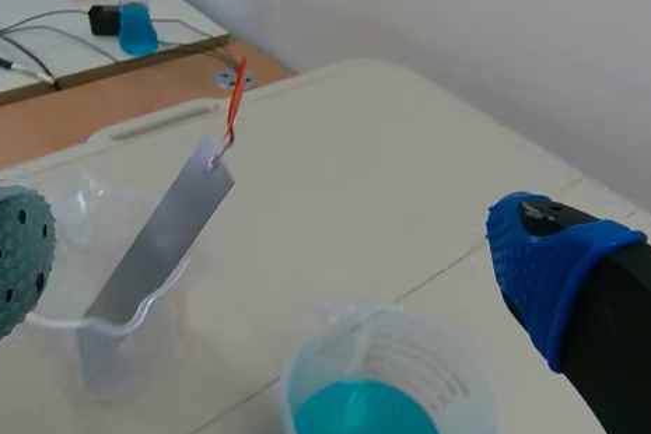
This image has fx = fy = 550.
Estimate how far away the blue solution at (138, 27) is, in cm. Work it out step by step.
Actual size ≈ 8.9 cm
Edges: (138, 3), (138, 55)
Size in the image = 55 - 3 = 52 px
Depth = focal length * actual size / size in the image = 550 * 8.9 / 52 = 94.1 cm
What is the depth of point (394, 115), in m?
0.54
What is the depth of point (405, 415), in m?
0.28
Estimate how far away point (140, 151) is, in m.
0.46
